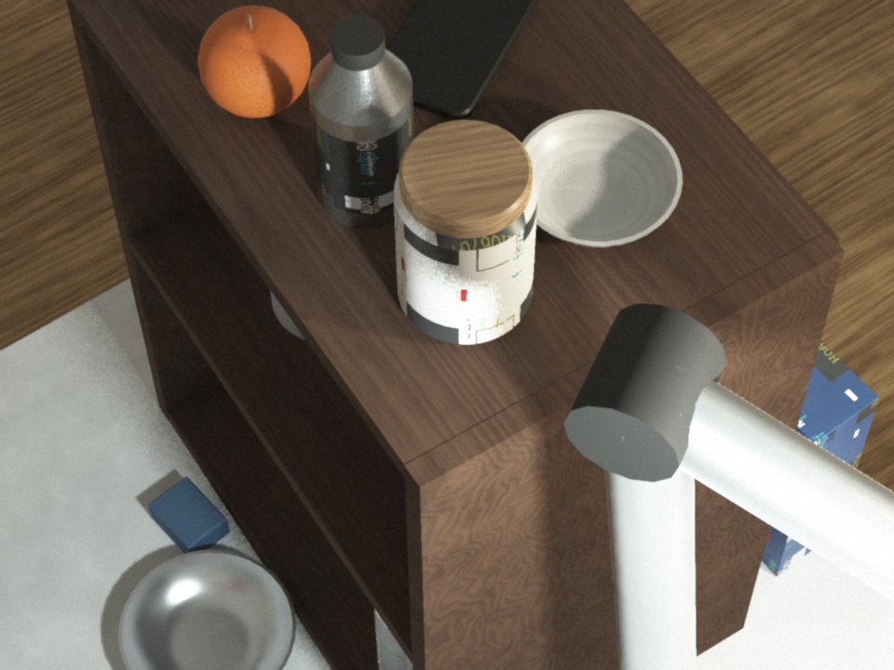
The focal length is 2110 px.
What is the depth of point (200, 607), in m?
1.711
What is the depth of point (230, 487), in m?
1.757
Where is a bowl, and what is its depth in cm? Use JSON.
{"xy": [602, 177], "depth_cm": 128.7}
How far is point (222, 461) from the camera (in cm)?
177.0
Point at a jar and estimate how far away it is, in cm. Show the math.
Position in the image: (465, 231)
Endpoints: (395, 232), (535, 232)
Apparent span = 535 - 395 = 140 px
Actual span ≈ 7.7 cm
Distance = focal length · actual span / apparent span = 2110 · 7.7 / 140 = 116.0 cm
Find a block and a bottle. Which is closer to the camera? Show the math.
Block: pixel (189, 517), depth ≈ 173.0 cm
Bottle: pixel (359, 124), depth ≈ 118.8 cm
Compare the depths: 118.8 < 173.0
Answer: bottle
